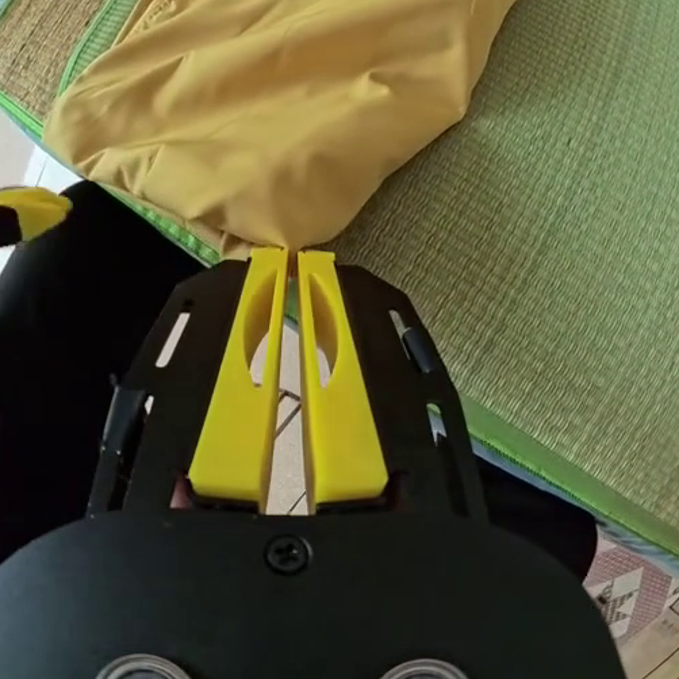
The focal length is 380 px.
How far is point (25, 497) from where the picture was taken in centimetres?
26.6

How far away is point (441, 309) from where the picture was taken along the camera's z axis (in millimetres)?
267

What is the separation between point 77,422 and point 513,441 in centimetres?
37.6

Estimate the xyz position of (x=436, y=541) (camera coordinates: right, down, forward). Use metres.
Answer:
(0.015, 0.032, 0.055)

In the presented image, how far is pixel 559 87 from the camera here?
0.774 feet

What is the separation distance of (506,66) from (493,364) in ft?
0.77

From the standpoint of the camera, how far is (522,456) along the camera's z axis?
0.27 m

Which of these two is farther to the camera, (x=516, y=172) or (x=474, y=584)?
(x=516, y=172)

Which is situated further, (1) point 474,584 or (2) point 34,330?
(2) point 34,330

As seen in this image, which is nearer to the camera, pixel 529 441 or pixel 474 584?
pixel 474 584

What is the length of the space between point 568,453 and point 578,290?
0.404ft

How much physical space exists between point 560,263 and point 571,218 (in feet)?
0.12

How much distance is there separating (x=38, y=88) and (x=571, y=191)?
589 mm

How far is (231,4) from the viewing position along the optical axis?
24.5 cm

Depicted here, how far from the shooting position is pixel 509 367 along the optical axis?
265 mm

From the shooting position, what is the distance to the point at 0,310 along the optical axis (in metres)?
0.28

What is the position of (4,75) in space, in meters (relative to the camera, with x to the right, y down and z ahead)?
(-0.475, -0.356, 0.309)

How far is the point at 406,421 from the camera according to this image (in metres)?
0.08

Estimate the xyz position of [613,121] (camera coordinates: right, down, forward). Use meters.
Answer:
(0.233, -0.162, 0.232)

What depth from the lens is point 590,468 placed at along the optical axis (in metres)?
0.26

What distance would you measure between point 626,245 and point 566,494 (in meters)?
0.20
